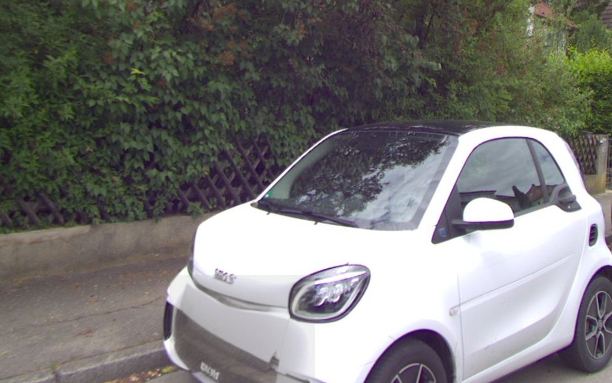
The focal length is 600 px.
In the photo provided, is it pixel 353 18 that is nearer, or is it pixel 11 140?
pixel 11 140

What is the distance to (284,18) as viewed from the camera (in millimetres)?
6285

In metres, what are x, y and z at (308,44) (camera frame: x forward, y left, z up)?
(6.49, -0.02, 1.57)

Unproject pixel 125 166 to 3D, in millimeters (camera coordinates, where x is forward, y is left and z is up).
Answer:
(5621, 1696, 229)

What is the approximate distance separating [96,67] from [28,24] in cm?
65

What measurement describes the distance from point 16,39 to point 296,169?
2.61 meters

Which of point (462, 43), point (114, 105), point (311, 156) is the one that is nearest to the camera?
point (311, 156)

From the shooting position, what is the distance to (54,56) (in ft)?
16.5

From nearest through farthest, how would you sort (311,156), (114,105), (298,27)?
1. (311,156)
2. (114,105)
3. (298,27)

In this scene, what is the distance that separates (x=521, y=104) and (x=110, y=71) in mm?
7610

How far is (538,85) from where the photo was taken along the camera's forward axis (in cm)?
1078

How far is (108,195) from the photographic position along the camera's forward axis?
18.1ft

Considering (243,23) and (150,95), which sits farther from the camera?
(243,23)

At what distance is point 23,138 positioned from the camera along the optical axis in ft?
16.4

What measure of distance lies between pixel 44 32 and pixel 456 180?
365 cm

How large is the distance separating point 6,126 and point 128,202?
128 centimetres

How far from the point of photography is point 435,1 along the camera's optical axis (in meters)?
7.41

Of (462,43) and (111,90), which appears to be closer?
(111,90)

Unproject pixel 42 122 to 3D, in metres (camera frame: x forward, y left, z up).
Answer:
(5.12, 2.28, 0.57)

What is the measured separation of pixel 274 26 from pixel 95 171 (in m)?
2.63

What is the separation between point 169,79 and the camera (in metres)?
5.52

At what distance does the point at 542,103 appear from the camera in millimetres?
12148

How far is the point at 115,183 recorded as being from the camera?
18.2ft
